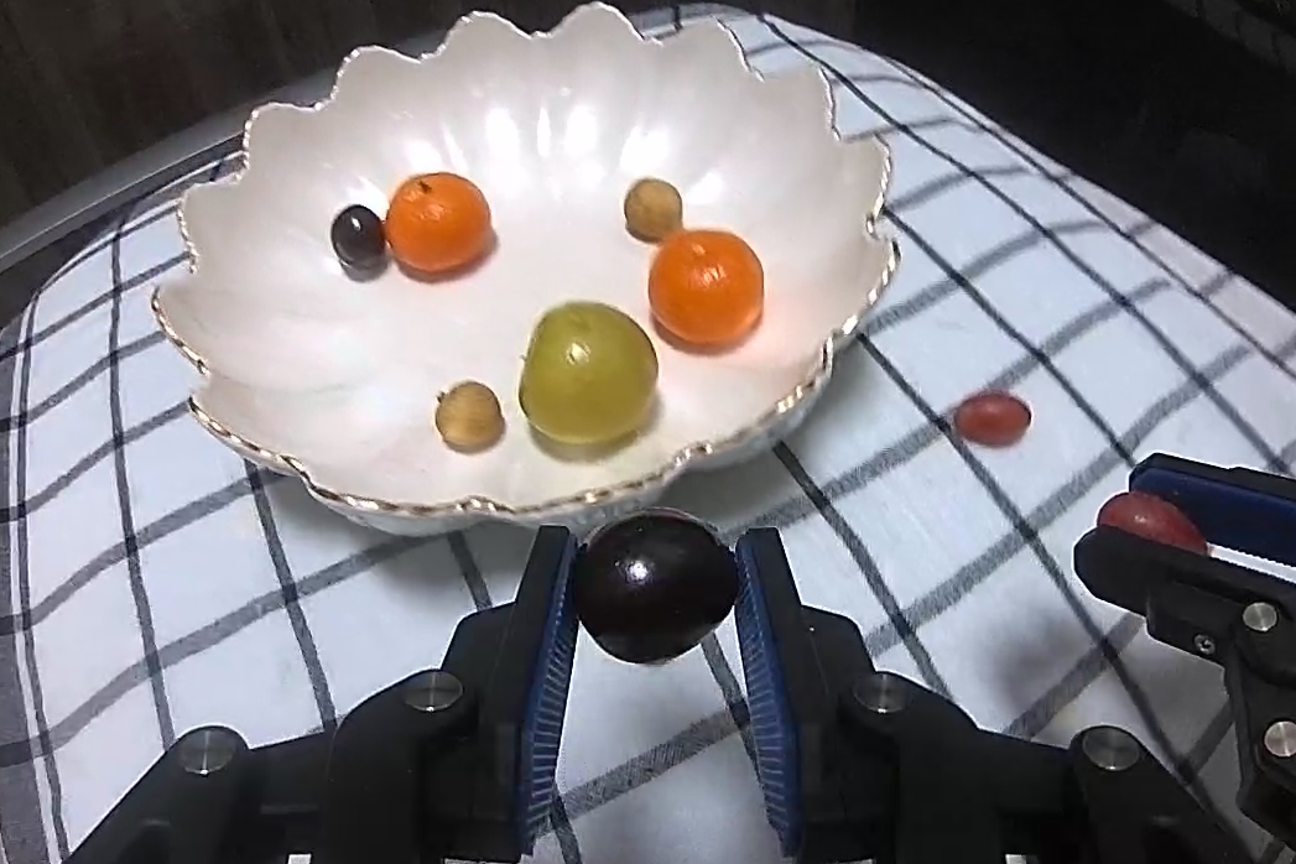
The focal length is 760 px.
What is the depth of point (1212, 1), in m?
0.429
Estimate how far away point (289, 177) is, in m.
0.317
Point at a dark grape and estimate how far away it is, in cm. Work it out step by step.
Pixel: (660, 588)
Edges: (591, 638), (711, 530)
Size in the image = √((711 − 591)² + (638 − 530)²) = 161 px
Real size ≈ 2.5 cm
Depth = focal length × real size / size in the image = 760 × 2.5 / 161 = 11.8 cm
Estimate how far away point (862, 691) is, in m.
0.079
